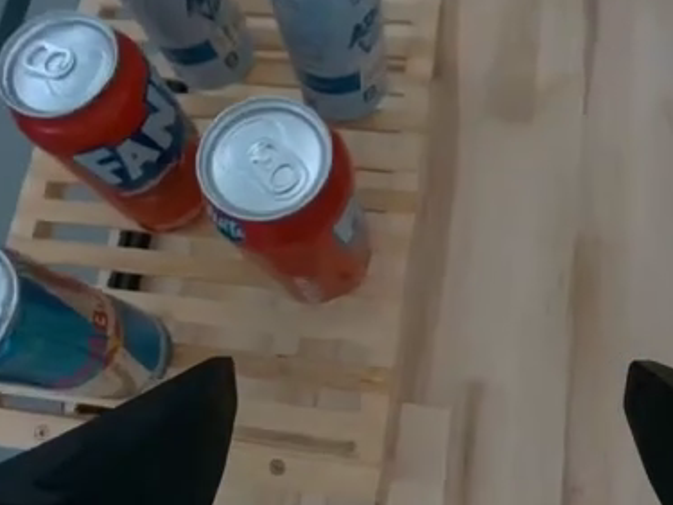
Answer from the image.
Query: Would the jaws have to travel up or down in the wrist-cam image to be aimed directly at the red aluminium can located at 96,112? Use a full sentence.
Result: Aiming the end effector at the red aluminium can located at 96,112 requires, in the camera image, a move up.
Query: The gripper must shift which way to line up with the red aluminium can located at 96,112, left or right? Use a full sentence.
Result: In this image, the red aluminium can located at 96,112 sits on the gripper's left.
Query: Robot, how far forward along the gripper's pointing direction is the red aluminium can located at 96,112 from your fingertips? Answer in m. Use a full sentence.
Result: The axial distance from the jaws to the red aluminium can located at 96,112 is 0.160 m.
